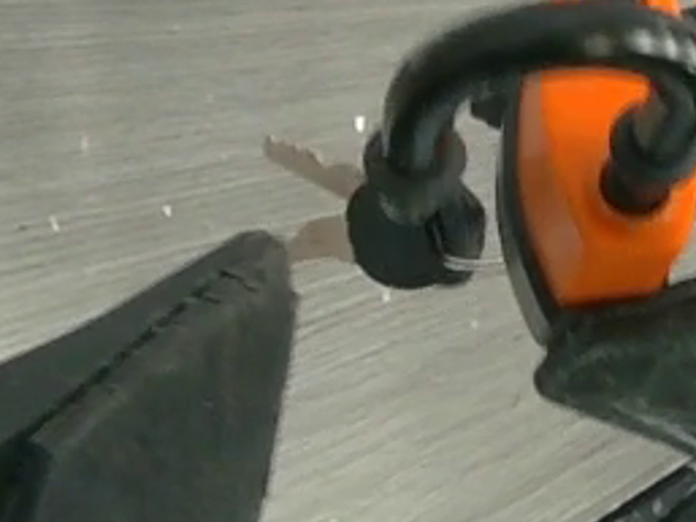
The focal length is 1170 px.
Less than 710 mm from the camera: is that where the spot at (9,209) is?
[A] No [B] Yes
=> B
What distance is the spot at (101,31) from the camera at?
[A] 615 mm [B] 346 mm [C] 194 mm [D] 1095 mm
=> B
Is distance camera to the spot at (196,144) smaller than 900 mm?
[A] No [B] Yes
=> B
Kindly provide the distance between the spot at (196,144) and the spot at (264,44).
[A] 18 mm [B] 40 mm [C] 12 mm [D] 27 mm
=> B
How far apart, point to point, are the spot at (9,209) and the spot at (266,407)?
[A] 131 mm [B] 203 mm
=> B
